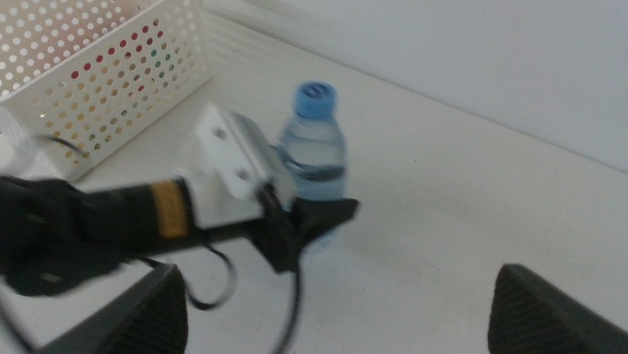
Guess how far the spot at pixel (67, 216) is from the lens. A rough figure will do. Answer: Looks like 0.30 m.
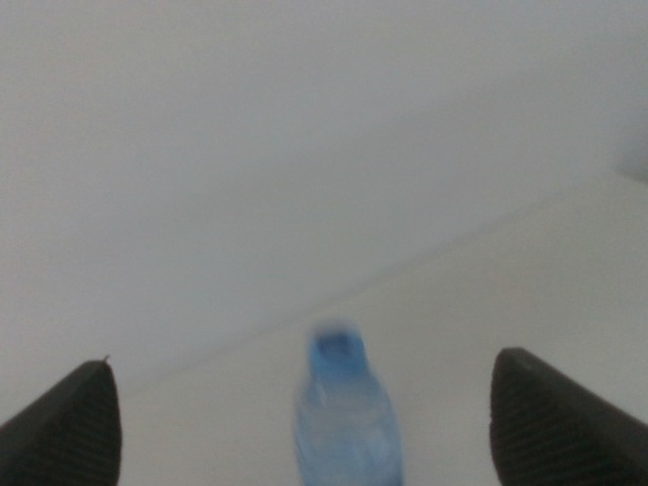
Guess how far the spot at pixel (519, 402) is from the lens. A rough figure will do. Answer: Looks like 0.11 m.
